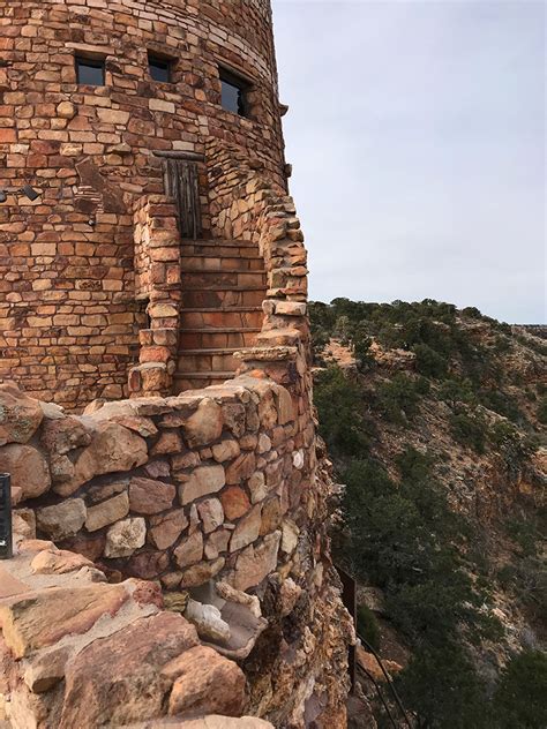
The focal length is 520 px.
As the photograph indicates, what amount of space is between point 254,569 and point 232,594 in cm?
26

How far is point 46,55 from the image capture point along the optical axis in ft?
18.2

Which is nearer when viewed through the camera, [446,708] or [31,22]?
[31,22]

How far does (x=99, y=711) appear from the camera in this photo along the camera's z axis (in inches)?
46.2

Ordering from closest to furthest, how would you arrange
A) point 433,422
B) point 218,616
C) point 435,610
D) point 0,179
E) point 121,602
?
1. point 121,602
2. point 218,616
3. point 0,179
4. point 435,610
5. point 433,422

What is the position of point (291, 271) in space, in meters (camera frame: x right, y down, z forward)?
(0.15, -0.80, 4.51)

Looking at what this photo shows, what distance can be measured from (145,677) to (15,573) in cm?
61

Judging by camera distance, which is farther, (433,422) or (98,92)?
(433,422)

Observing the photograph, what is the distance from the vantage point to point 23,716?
4.07ft

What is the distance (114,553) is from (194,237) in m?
4.86

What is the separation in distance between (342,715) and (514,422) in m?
24.2

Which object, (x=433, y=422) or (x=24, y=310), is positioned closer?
(x=24, y=310)

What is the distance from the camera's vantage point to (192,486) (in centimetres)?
244

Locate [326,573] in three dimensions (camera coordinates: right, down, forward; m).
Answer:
(0.45, 1.78, 4.45)

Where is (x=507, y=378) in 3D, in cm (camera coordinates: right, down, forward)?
(1263, 78, 2827)

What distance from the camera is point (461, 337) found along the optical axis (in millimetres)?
27766

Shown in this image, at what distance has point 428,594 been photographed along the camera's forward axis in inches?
440

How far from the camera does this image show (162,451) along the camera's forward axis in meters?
2.33

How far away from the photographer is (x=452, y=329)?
27.7 m

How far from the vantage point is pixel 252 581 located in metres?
2.80

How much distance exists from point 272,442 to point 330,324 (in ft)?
77.4

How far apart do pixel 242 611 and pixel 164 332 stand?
265 centimetres

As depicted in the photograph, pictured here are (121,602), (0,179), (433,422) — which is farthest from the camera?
(433,422)
